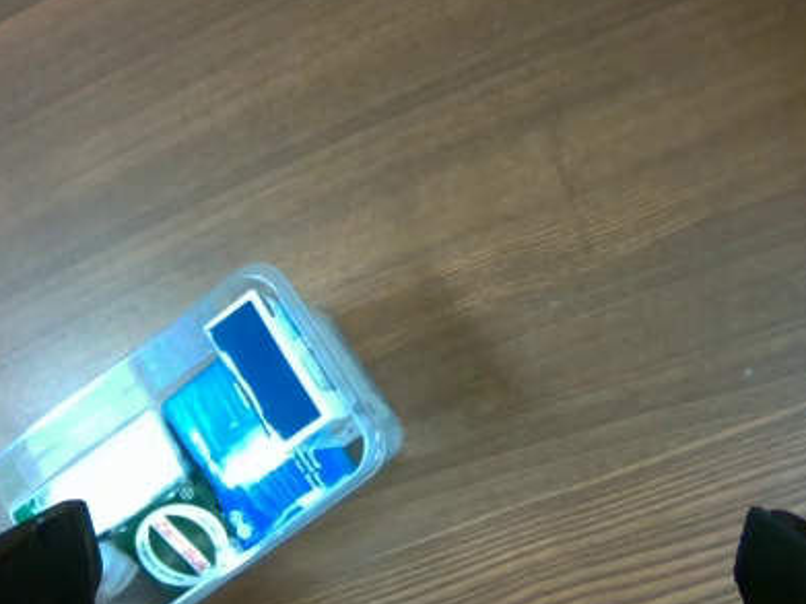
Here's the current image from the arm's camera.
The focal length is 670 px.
- Please estimate the fingertips' distance from the container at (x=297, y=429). Report lengths in inches. Round it. Just the number.
= 10
